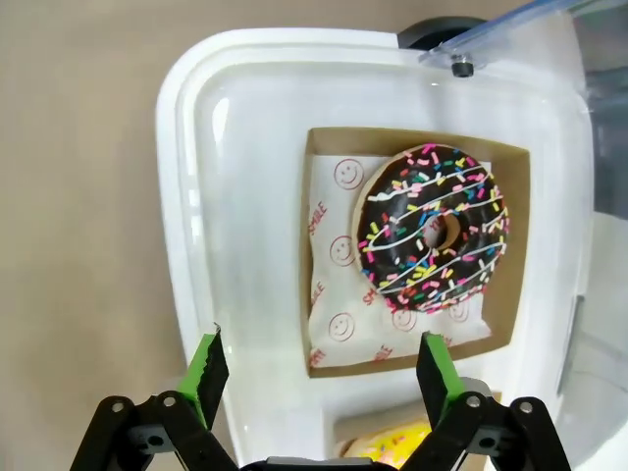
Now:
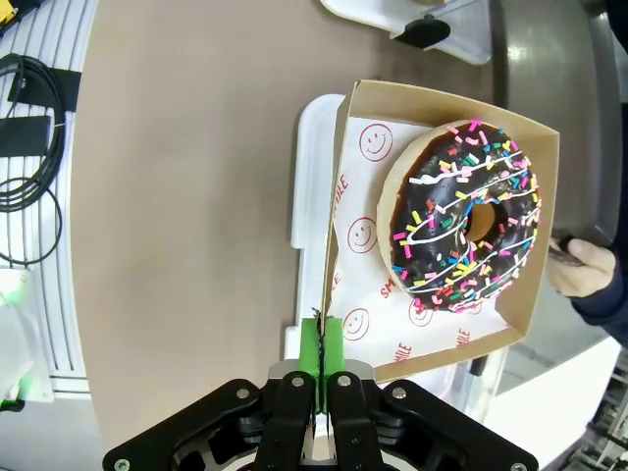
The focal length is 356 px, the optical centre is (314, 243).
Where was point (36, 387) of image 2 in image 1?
out of view
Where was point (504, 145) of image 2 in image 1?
moved
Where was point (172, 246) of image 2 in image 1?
[26, 365]
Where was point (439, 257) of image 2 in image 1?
moved
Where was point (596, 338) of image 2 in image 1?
out of view
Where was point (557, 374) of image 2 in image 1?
out of view
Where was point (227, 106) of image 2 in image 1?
[47, 119]
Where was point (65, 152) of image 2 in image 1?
out of view
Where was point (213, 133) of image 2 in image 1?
[32, 175]
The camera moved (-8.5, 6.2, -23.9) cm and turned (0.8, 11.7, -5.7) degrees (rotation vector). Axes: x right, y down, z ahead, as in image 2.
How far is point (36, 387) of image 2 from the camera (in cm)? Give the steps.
Same point in image 1: out of view, so can't triangulate
Depth by eye ≈ 43.3 cm
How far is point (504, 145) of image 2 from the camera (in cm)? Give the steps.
Same point in image 1: it moved, so can't triangulate
Depth by eye ≈ 15.4 cm
